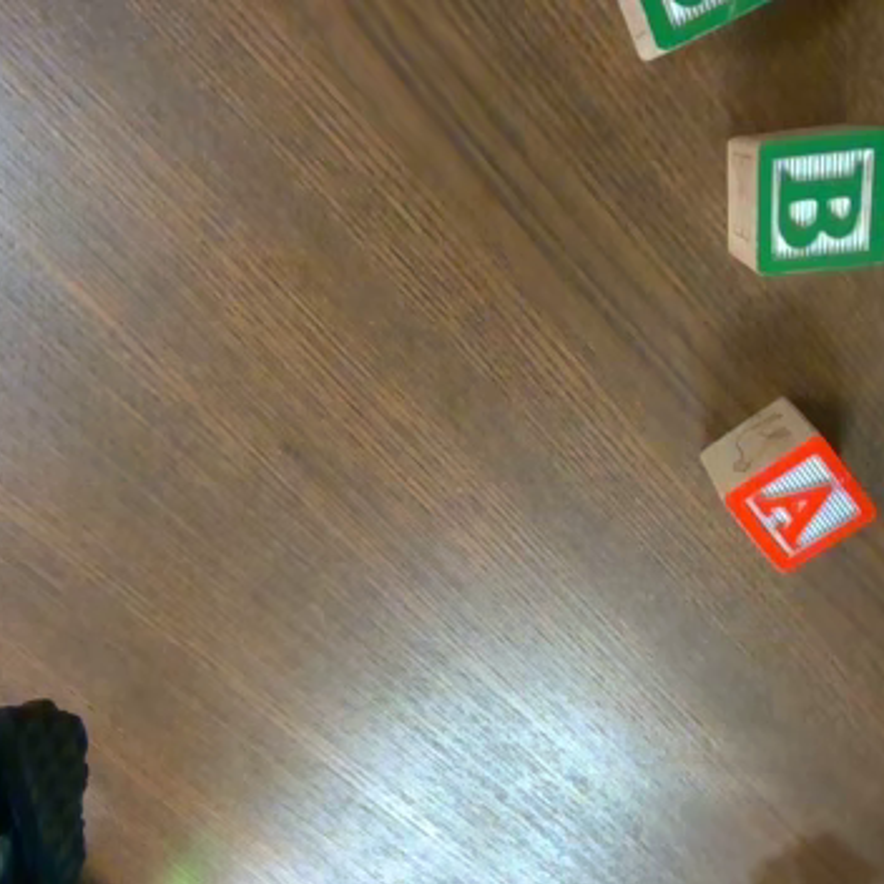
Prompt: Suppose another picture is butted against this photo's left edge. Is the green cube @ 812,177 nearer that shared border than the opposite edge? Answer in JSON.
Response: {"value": "no"}

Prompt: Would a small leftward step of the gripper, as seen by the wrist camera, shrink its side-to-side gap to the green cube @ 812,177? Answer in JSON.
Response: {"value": "no"}

